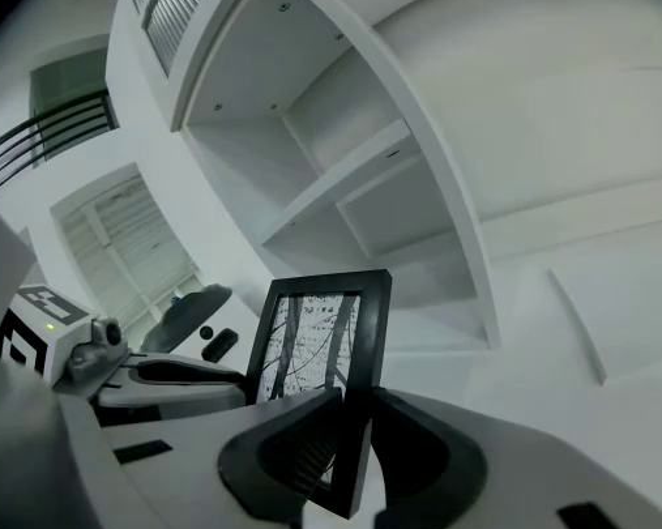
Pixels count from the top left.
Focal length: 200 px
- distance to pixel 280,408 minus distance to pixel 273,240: -252 millimetres
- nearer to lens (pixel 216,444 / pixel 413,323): pixel 216,444
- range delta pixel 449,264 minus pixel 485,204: 75 millimetres
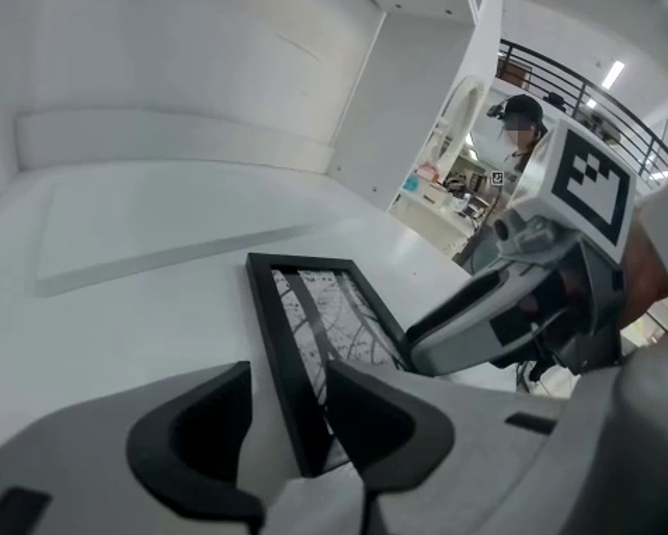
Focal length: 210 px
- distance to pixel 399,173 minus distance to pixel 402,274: 193 millimetres
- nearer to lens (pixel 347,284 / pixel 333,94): pixel 347,284
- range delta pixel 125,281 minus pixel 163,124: -132 millimetres
